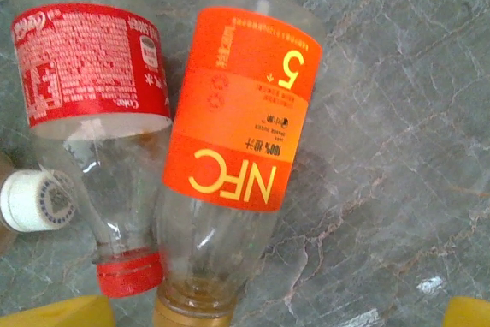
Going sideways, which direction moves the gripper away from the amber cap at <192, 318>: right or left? right
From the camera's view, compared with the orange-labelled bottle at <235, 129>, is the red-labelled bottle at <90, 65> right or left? left
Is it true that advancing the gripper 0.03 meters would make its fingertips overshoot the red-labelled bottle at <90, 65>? no
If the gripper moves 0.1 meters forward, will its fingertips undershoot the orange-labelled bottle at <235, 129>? no
